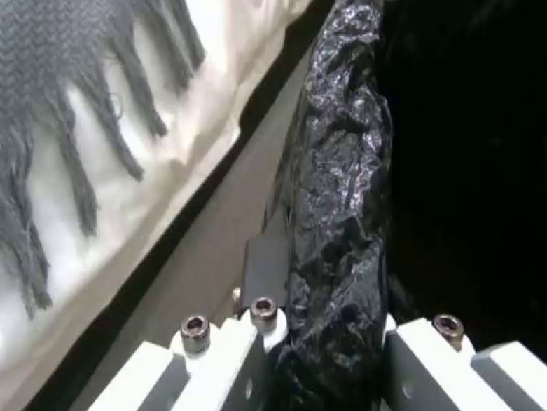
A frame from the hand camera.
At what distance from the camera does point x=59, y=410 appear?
37.0cm
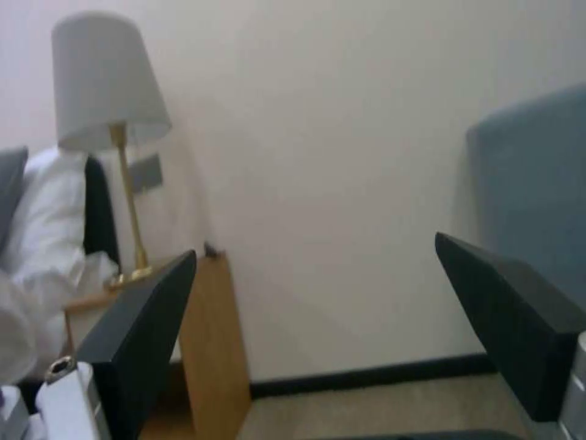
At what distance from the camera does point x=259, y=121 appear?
104.7cm
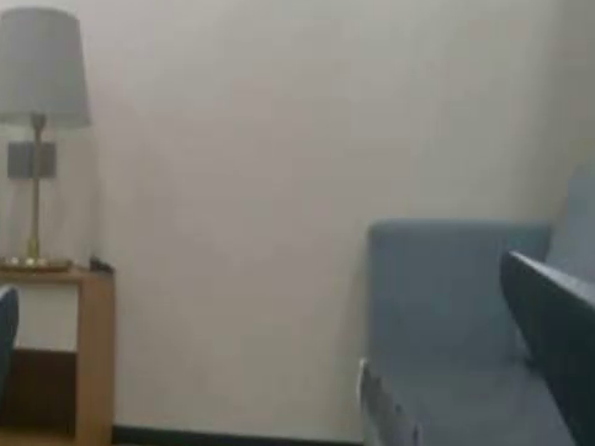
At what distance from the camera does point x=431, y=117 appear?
199.3cm
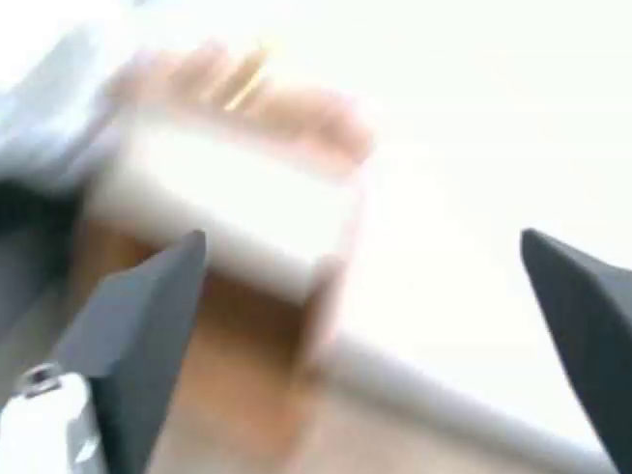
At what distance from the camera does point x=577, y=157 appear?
99.4cm
